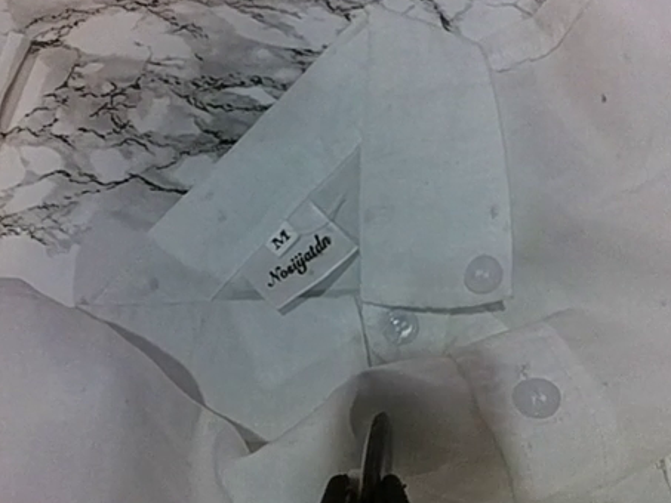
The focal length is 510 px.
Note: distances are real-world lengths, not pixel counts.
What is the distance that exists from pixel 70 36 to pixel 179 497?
0.687ft

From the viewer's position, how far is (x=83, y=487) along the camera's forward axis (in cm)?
10.5

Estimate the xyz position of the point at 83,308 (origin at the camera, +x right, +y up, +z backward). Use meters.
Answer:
(-0.097, -0.022, -0.179)

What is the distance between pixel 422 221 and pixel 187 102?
103 millimetres

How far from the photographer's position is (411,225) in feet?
0.523

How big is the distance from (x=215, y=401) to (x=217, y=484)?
4.0 centimetres

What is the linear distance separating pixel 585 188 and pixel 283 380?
119mm

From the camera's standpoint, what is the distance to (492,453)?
10.3 cm

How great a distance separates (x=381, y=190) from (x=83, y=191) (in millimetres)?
120

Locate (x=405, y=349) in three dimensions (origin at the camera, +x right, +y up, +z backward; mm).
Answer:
(22, -31, -155)

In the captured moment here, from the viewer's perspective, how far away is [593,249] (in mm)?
151

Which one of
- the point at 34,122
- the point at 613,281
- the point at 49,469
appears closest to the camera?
the point at 49,469

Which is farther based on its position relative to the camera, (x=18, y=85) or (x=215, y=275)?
(x=18, y=85)

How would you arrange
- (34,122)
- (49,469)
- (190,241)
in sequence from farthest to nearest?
(34,122), (190,241), (49,469)

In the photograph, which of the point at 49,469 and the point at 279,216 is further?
the point at 279,216

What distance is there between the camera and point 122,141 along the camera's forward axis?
0.622ft

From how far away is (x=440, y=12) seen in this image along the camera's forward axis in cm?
18.0

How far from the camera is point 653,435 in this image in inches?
5.33

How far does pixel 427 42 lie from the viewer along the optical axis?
6.87 inches

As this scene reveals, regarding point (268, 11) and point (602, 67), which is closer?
point (602, 67)

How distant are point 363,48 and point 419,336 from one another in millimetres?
106

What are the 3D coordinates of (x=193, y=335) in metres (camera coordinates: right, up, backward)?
(-0.048, -0.028, -0.164)

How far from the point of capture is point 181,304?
16.8 cm
